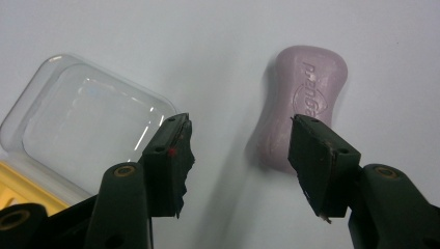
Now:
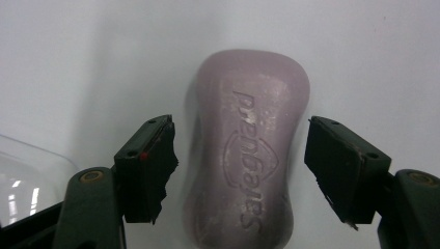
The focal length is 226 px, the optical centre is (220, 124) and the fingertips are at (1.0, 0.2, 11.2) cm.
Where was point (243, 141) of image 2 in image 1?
[306, 90]
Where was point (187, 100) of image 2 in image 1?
[264, 76]
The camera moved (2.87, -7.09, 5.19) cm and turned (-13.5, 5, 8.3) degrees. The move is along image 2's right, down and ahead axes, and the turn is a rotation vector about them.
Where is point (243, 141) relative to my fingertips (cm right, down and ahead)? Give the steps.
Match in image 1: (306, 90)
Lens distortion: small
With the camera's turn undone = (306, 90) rotated by (13.5, -5, -8.3) degrees = (279, 23)
Shift in y = 23 - 141 = -118 px
Pixels from centre = 23 - 124 = -101 px
Depth = (focal length * move down - pixels from centre * move ahead) / shift = (226 * (-7.09) - (-101) * 5.19) / (-118) = (-1602.34 - (-524.19)) / (-118) = -1078.15 / (-118) = 9.1 cm
Right of the camera = (x - centre x) * depth / focal length = (243 - 220) * 9.1 / 226 = 0.9 cm
Down from the camera = (y - centre y) * depth / focal length = (141 - 124) * 9.1 / 226 = 0.7 cm
From the fingertips = (right, down, depth) - fingertips = (0.9, 0.7, 9.1) - (1.0, 0.2, 11.2) = (-0.1, 0.5, -2.1) cm
Between the fingers? yes
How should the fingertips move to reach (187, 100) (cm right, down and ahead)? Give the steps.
Match in image 1: (264, 76)
Lens distortion: small
With the camera's turn undone = (264, 76) rotated by (13.5, -5, -8.3) degrees = (235, 12)
Shift in y = 12 - 100 = -88 px
Pixels from centre = 12 - 124 = -112 px
Depth = (focal length * move down - pixels from centre * move ahead) / shift = (226 * (-7.09) - (-112) * 5.19) / (-88) = (-1602.34 - (-581.28)) / (-88) = -1021.06 / (-88) = 11.6 cm
Right of the camera = (x - centre x) * depth / focal length = (187 - 220) * 11.6 / 226 = -1.7 cm
Down from the camera = (y - centre y) * depth / focal length = (100 - 124) * 11.6 / 226 = -1.2 cm
From the fingertips = (right, down, depth) - fingertips = (-1.7, -1.2, 11.6) - (1.0, 0.2, 11.2) = (-2.7, -1.4, 0.4) cm
Between the fingers? maybe
